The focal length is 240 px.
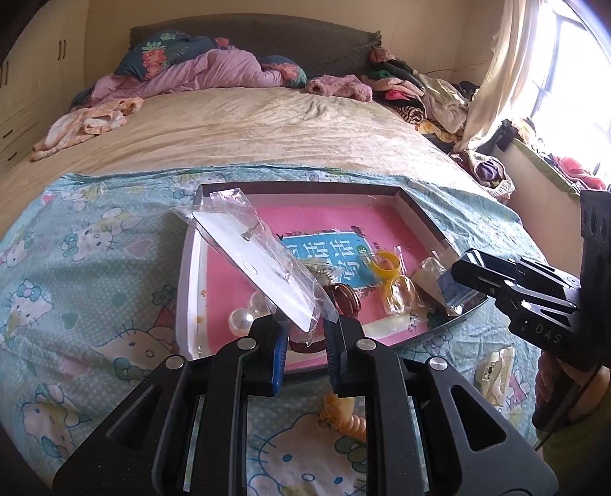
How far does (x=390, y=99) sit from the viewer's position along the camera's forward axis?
1.351 metres

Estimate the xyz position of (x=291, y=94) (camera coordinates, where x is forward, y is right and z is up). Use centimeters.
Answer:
(102.8, -6.9, 76.1)

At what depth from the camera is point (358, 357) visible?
0.073m

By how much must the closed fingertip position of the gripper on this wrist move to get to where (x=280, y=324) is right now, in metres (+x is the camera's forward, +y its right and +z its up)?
(-0.041, -0.009, 0.003)

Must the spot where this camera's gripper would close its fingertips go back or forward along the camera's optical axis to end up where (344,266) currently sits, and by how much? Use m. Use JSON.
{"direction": "forward", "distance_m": 0.125}

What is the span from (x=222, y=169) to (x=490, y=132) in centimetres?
186.1

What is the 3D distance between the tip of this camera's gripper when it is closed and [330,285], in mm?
82

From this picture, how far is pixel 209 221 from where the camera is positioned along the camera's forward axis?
8.5 centimetres

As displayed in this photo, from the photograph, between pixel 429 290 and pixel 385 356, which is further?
pixel 429 290

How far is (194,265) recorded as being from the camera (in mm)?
213

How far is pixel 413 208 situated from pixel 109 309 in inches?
16.18

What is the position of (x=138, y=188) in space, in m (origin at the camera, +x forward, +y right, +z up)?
(0.301, -0.266, 0.088)

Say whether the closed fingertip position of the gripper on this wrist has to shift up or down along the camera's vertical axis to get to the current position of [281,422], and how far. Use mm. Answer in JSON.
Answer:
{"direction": "down", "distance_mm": 98}

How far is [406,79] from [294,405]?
6.329 feet

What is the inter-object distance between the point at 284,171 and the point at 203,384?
14.47 inches

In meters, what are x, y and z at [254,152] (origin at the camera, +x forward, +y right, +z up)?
(0.444, -0.103, 0.183)

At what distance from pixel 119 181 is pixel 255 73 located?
1164 millimetres

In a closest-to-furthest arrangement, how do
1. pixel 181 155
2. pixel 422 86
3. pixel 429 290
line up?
pixel 429 290, pixel 181 155, pixel 422 86

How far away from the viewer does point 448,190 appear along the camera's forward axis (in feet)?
1.565

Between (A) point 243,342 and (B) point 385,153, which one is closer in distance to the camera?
(A) point 243,342

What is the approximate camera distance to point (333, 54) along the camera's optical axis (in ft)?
4.691

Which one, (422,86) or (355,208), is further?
(422,86)

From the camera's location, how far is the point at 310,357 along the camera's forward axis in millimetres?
176

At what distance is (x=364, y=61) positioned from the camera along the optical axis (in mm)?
1490

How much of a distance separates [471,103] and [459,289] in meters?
1.940

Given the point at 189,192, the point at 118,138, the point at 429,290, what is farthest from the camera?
the point at 118,138

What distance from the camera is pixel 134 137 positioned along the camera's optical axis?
0.465 m
